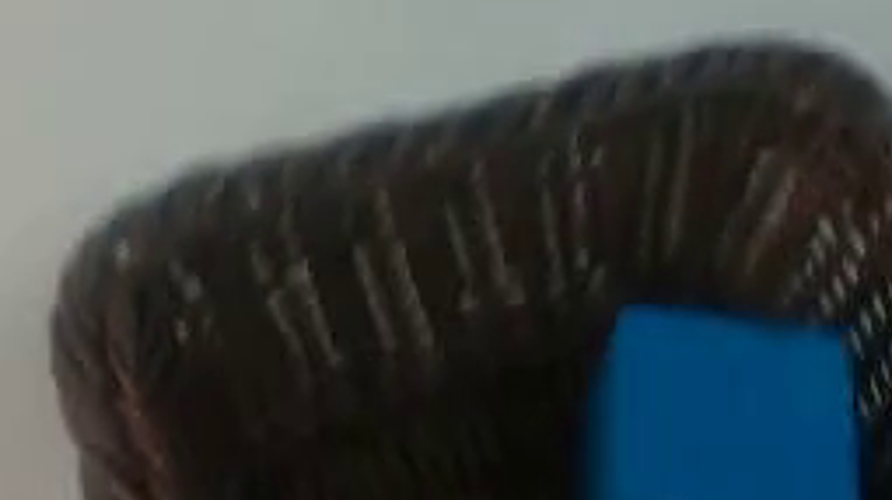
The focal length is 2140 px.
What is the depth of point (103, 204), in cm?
51.1
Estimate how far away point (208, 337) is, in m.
0.442
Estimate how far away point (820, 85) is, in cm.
48.1
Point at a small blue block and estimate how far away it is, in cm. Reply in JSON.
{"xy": [722, 421], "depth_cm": 42.6}
